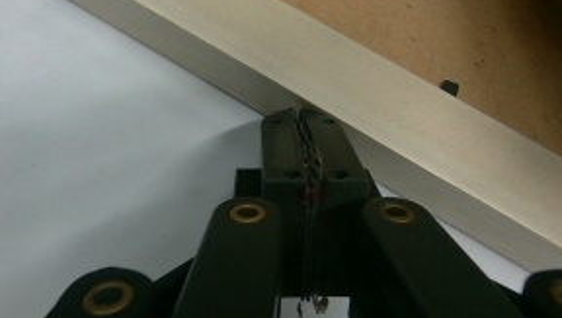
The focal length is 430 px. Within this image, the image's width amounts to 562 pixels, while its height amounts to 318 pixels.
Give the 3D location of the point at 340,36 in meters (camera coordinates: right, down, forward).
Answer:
(0.014, -0.030, 0.102)

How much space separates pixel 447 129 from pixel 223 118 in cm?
6.2

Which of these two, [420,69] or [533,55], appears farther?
[533,55]

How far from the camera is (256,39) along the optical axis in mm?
112

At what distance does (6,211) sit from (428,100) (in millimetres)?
107

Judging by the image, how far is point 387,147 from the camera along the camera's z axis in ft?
0.372

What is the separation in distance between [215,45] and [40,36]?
0.173ft

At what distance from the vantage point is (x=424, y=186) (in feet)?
0.387

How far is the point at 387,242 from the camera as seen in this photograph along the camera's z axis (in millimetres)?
67

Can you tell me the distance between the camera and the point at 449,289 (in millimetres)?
58

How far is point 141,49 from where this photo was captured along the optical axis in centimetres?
12.0

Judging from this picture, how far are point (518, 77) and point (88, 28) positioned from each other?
13.5 centimetres

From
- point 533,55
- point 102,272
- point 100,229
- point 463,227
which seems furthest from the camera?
point 533,55

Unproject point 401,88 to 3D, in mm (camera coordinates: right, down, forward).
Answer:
(29, -17, 105)

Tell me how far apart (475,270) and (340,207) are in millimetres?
24

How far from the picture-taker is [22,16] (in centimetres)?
11.7

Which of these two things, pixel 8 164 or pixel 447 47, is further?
pixel 447 47

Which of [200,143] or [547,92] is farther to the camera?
[547,92]

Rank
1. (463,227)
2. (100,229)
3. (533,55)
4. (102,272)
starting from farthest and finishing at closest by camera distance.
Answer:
(533,55) > (463,227) > (100,229) > (102,272)

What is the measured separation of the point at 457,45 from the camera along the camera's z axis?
139 mm

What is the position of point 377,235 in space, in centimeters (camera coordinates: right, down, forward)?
(1.5, 1.2, 6.9)

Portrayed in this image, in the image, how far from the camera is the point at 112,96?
4.46 inches
